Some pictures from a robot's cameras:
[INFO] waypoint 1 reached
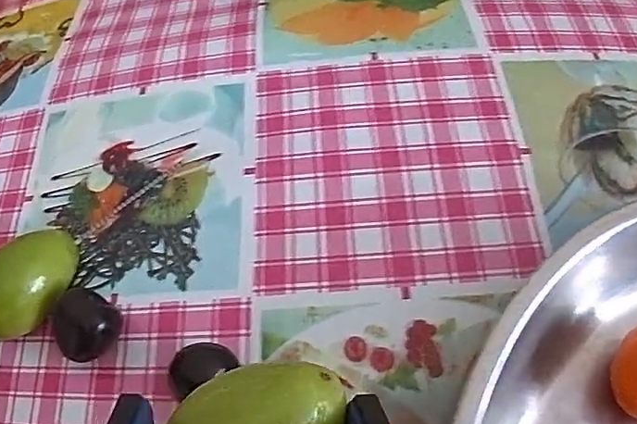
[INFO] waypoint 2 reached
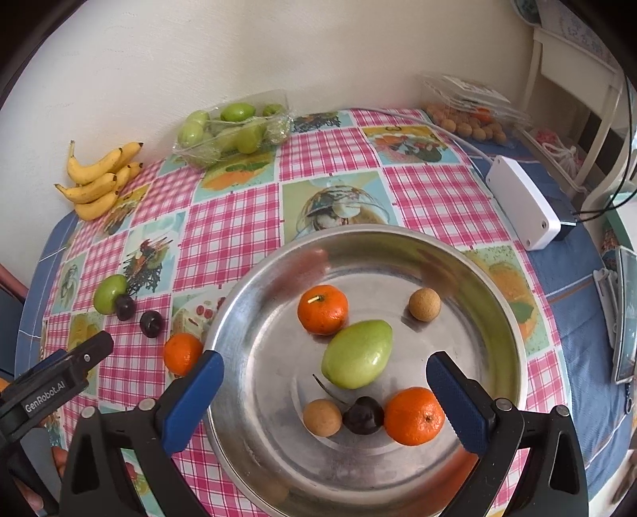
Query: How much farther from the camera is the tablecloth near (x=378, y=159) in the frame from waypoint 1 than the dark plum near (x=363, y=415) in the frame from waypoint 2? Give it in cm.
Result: 10.9 cm
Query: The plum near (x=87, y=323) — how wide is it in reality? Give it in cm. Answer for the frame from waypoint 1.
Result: 3.0 cm
